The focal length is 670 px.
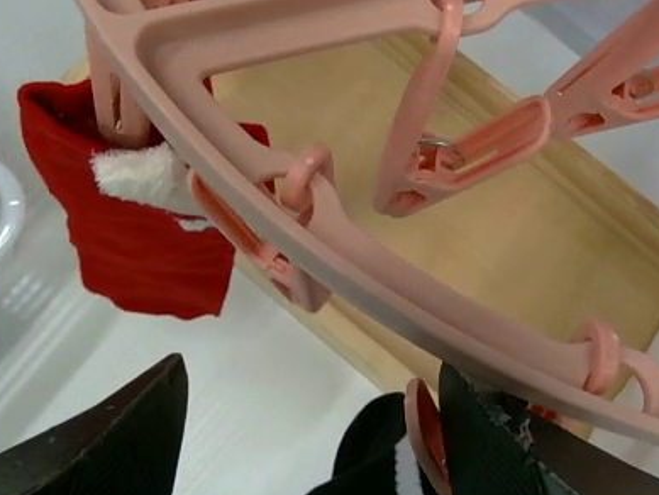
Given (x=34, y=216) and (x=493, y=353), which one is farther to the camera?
(x=34, y=216)

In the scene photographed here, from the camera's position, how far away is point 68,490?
0.252ft

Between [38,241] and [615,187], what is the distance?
1.455ft

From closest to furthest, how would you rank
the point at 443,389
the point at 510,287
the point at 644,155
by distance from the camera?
the point at 443,389 < the point at 510,287 < the point at 644,155

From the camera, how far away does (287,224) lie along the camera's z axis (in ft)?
0.354

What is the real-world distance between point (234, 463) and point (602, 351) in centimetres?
40.5

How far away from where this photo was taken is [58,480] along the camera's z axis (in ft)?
0.256

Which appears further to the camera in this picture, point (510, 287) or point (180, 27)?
point (510, 287)

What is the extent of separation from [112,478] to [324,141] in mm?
469

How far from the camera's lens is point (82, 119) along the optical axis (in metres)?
0.174

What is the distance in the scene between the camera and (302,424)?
0.489m

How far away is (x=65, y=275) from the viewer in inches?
19.79

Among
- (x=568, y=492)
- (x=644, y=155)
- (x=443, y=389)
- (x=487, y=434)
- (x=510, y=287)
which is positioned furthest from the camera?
(x=644, y=155)

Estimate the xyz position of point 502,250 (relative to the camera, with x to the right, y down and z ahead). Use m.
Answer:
(0.138, 0.002, 0.533)

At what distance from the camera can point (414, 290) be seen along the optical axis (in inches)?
4.36

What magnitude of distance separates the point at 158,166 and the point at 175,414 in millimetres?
66

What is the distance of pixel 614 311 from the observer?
52.7 cm

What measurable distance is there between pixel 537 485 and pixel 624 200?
18.60 inches

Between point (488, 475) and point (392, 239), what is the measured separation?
16.84 inches

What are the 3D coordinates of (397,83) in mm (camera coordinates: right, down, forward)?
(57, -137, 562)

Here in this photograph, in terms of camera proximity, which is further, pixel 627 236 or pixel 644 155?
pixel 644 155

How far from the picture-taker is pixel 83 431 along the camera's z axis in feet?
0.316

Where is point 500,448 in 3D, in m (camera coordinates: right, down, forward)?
(0.025, 0.030, 0.097)
